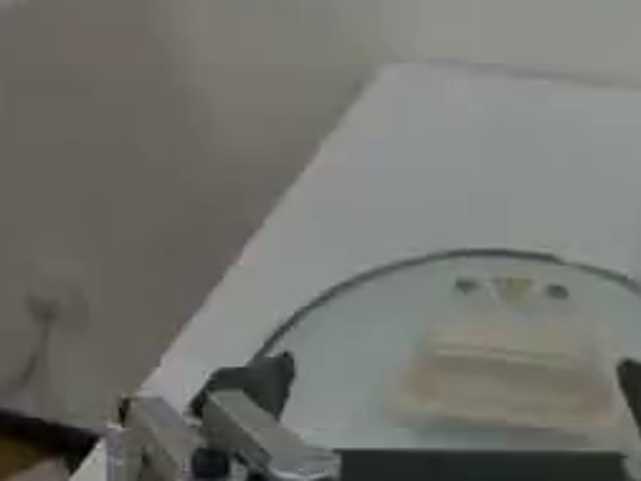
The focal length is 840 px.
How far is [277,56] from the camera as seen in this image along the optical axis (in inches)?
33.82

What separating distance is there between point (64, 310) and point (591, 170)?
879 millimetres

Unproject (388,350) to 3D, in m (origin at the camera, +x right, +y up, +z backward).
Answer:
(0.040, -0.061, -0.477)

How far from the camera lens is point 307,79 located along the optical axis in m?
0.862

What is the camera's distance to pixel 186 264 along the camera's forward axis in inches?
43.72

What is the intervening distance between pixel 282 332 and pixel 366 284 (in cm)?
6.5

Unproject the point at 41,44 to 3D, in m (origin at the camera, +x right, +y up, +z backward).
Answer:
(-0.313, 0.225, -0.976)

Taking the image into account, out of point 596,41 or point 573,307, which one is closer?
point 573,307

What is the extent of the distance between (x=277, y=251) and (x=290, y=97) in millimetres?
349

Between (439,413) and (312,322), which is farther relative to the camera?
(312,322)

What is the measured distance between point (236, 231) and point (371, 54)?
1.052 ft

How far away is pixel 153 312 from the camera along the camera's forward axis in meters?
1.198

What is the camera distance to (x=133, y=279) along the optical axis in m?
1.167

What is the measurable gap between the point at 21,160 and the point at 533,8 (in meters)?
0.695

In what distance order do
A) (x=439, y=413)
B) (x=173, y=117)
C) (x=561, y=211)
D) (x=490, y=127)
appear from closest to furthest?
(x=439, y=413) < (x=561, y=211) < (x=490, y=127) < (x=173, y=117)

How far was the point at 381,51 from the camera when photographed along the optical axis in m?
0.809

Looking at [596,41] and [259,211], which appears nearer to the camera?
[596,41]

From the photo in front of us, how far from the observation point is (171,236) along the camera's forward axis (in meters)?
1.090

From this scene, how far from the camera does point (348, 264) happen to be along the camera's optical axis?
0.557 meters

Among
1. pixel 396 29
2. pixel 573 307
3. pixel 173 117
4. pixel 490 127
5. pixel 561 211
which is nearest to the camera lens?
pixel 573 307

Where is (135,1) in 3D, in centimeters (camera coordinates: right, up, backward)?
(-19.2, 25.3, -88.8)

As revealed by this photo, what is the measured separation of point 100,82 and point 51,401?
65.6 centimetres

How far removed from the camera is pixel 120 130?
39.68 inches
